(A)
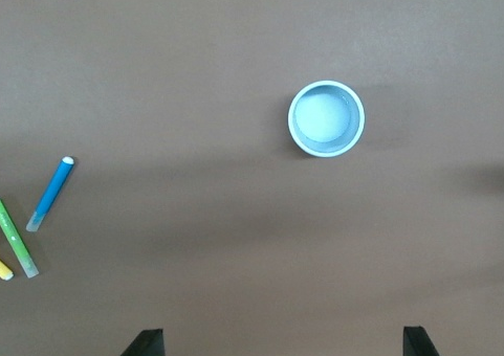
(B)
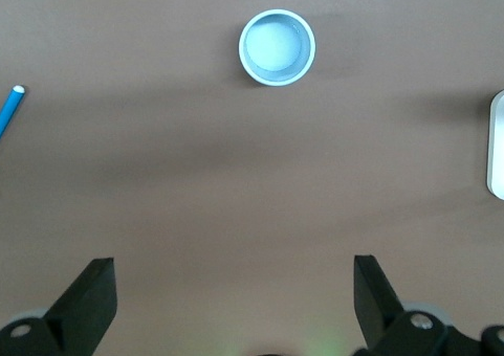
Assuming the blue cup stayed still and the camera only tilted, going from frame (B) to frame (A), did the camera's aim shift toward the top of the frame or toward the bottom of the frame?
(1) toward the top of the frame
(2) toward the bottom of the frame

(1) toward the top of the frame

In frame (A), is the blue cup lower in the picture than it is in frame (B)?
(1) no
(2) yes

(2) yes

